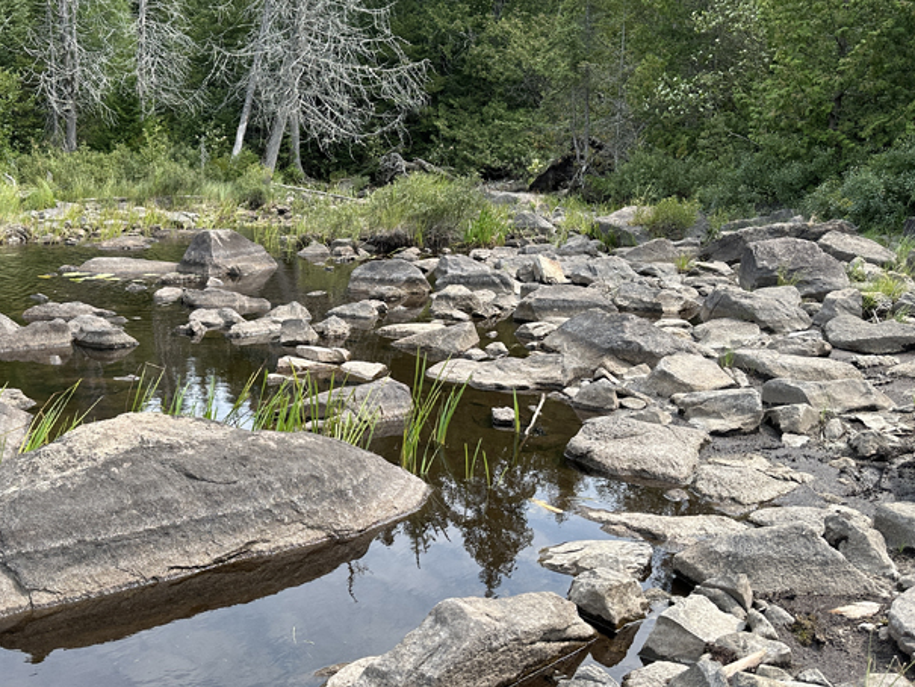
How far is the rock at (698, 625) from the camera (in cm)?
324.4
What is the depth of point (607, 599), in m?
3.594
